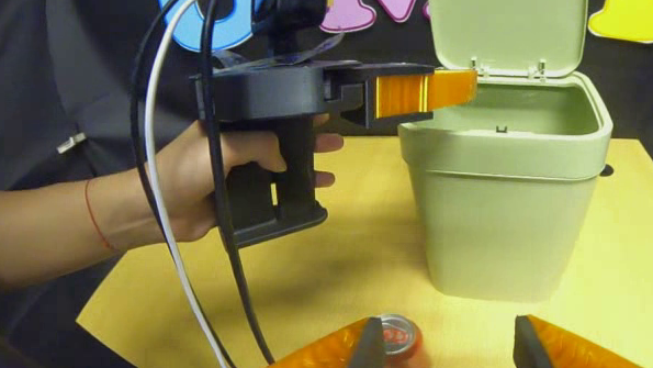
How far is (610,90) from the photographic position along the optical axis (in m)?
0.48

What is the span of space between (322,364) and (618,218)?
1.802ft

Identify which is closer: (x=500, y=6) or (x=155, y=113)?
(x=500, y=6)

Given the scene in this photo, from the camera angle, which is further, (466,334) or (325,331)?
(325,331)

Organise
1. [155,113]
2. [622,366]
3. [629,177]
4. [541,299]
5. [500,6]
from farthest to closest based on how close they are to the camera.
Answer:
[155,113] → [629,177] → [541,299] → [500,6] → [622,366]

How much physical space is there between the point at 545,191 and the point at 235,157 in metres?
0.25

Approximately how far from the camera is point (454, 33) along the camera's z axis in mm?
371

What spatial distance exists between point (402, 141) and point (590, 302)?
1.095ft

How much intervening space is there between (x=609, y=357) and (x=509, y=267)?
285 mm

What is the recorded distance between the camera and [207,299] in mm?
528

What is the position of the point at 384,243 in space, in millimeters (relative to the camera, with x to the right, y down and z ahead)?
(88, 105, 539)

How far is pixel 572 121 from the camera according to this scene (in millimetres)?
352

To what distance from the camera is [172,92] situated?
0.86m

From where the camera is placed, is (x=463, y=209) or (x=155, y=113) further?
(x=155, y=113)

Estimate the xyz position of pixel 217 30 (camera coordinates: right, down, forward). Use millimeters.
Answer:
(-264, -359, 671)

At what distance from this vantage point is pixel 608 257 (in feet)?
1.20

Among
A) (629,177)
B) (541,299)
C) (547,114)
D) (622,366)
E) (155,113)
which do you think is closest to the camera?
(622,366)

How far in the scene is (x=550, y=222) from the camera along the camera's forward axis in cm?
27.8

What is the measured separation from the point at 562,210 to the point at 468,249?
0.12m

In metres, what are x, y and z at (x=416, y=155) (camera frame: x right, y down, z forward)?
(0.080, -0.029, 0.306)

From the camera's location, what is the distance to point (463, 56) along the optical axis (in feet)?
1.27

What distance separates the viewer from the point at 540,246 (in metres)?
0.30
